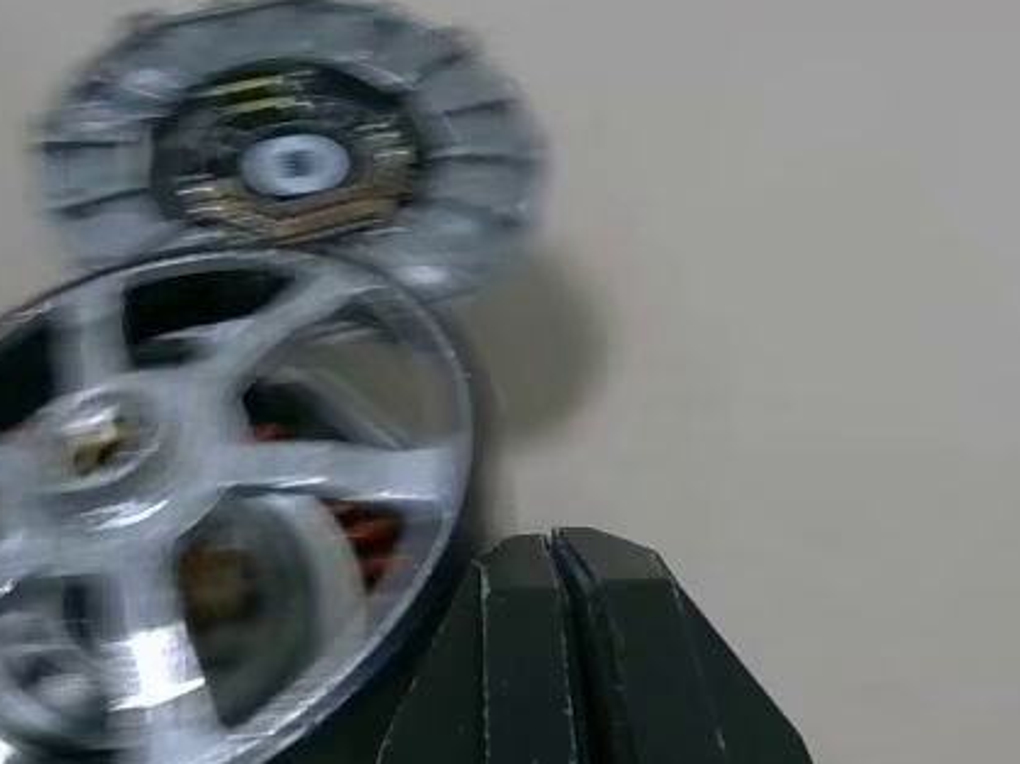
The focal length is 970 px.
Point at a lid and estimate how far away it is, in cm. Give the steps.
Pixel: (296, 118)
Endpoints: (46, 116), (540, 155)
Apparent size = √((540 − 46)² + (155 − 116)²) = 496 px
True size ≈ 9.5 cm
Depth = focal length × true size ÷ apparent size = 970 × 9.5 ÷ 496 = 18.6 cm
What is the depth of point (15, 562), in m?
0.111
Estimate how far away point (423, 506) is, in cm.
10.0
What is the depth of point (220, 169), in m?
0.180
